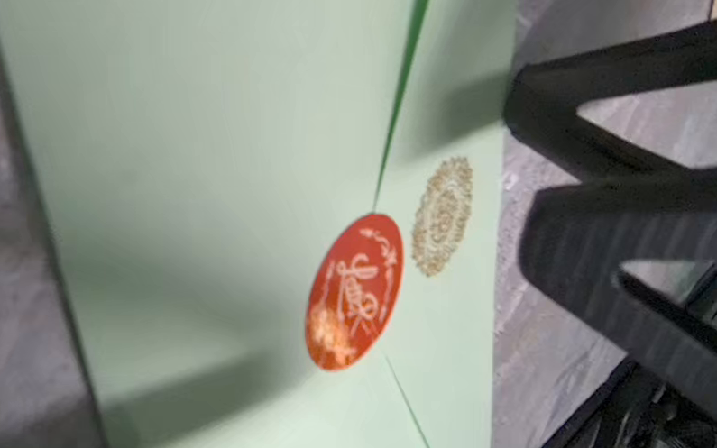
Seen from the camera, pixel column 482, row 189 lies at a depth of 15.7cm.
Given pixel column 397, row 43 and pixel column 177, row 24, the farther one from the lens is pixel column 397, row 43.
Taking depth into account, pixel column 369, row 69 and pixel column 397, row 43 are 0.8cm apart.
